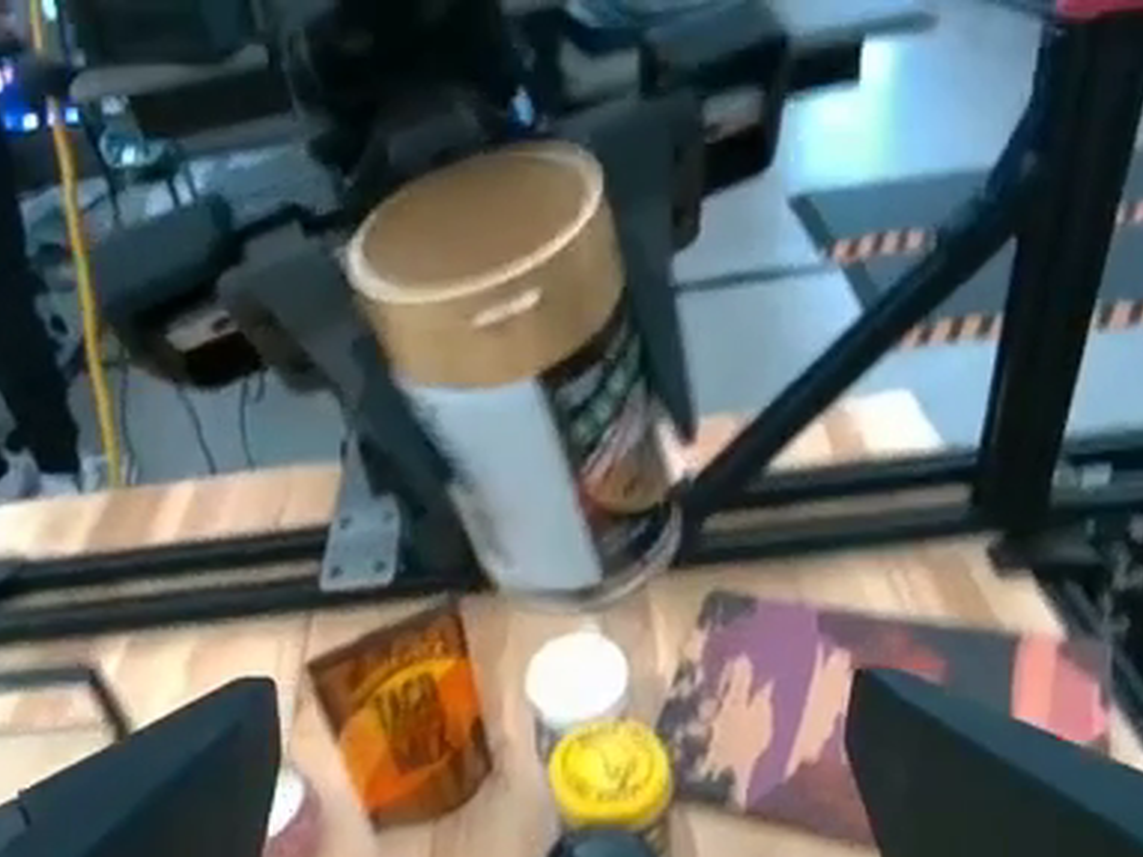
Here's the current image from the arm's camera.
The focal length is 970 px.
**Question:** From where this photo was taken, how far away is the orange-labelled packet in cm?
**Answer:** 46.7cm

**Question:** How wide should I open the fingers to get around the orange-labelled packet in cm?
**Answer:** 7.3cm

